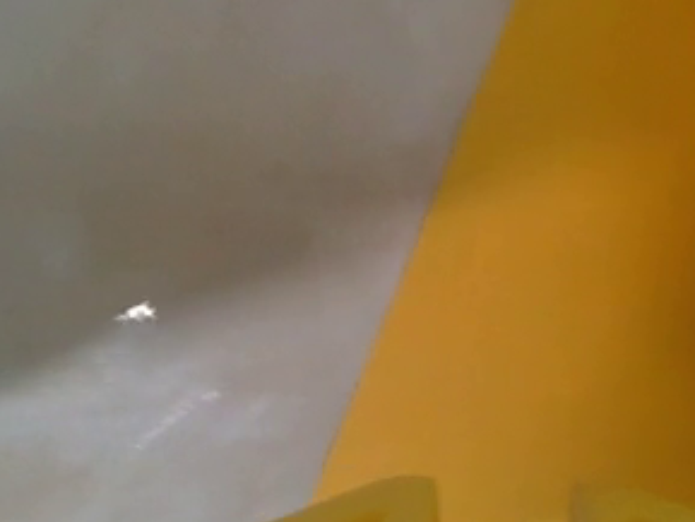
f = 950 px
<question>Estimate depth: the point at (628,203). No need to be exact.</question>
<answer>14 cm or so.</answer>
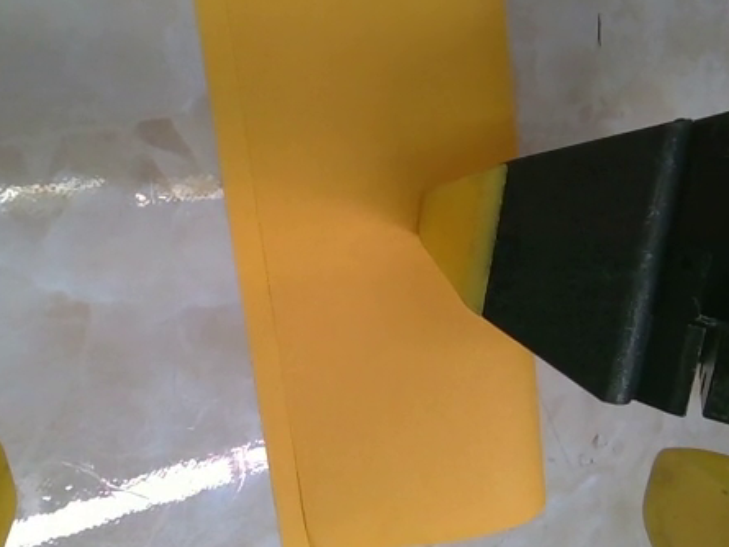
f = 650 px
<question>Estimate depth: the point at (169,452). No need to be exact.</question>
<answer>17 cm or so.</answer>
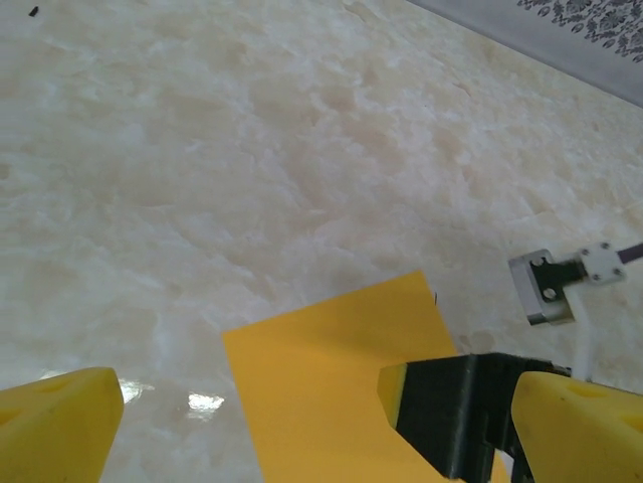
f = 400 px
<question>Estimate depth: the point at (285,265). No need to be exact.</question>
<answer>32 cm or so.</answer>
